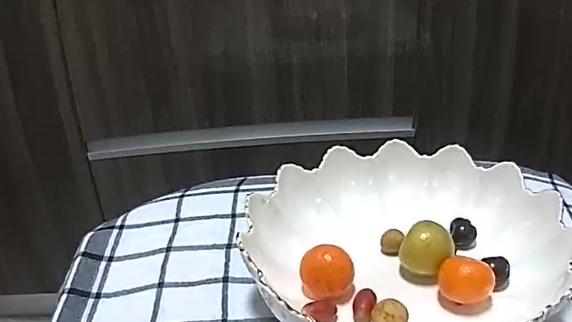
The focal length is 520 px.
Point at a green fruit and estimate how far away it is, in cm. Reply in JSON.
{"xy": [425, 246], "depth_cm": 41.9}
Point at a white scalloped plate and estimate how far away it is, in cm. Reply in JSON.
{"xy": [345, 200], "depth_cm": 51.1}
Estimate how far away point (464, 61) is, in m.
0.82
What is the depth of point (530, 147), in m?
0.92
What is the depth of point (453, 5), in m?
0.76
